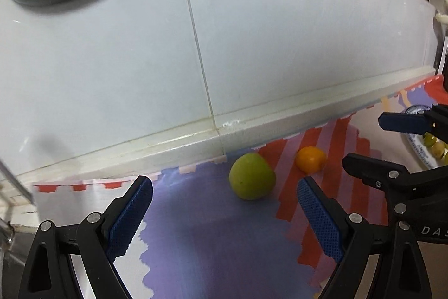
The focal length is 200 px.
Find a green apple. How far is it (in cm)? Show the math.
Pixel: (252, 178)
Opposite edges: (233, 191), (268, 164)
Apparent size = sqrt((268 - 233)^2 + (191 - 164)^2) = 44 px
Real size ≈ 4.3 cm
Distance = focal length * real size / apparent size = 200 * 4.3 / 44 = 19.5 cm
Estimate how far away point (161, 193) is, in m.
0.22
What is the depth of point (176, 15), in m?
0.15
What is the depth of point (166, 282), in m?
0.13
